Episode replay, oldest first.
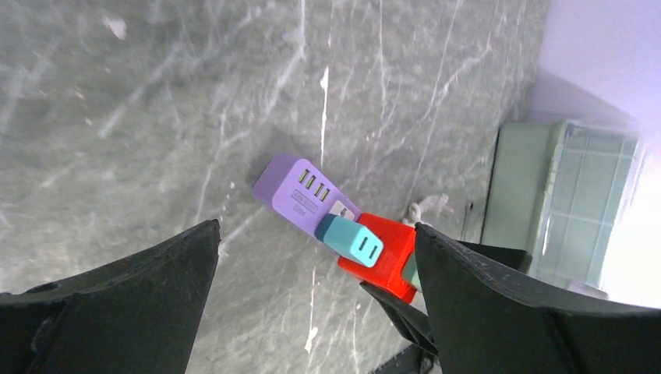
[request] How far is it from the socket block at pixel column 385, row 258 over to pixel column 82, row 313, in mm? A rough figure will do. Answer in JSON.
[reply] {"value_mm": 255}
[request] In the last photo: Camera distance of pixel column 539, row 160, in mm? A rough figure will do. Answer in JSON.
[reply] {"value_mm": 583}
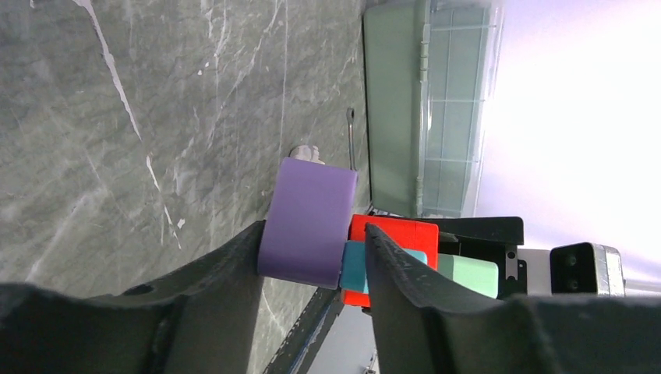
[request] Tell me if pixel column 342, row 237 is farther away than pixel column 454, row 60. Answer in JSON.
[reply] {"value": false}
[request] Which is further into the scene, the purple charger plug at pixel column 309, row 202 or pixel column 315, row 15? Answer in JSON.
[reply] {"value": "pixel column 315, row 15"}
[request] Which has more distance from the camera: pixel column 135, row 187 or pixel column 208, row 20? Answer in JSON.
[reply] {"value": "pixel column 208, row 20"}
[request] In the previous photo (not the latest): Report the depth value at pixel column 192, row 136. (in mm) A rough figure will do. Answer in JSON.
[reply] {"value_mm": 257}
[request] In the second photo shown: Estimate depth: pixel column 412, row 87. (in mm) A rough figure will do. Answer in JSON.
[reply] {"value_mm": 563}
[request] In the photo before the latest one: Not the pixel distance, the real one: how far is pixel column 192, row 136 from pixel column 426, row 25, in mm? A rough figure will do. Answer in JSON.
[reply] {"value_mm": 327}
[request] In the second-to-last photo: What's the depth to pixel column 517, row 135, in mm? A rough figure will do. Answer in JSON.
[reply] {"value_mm": 616}
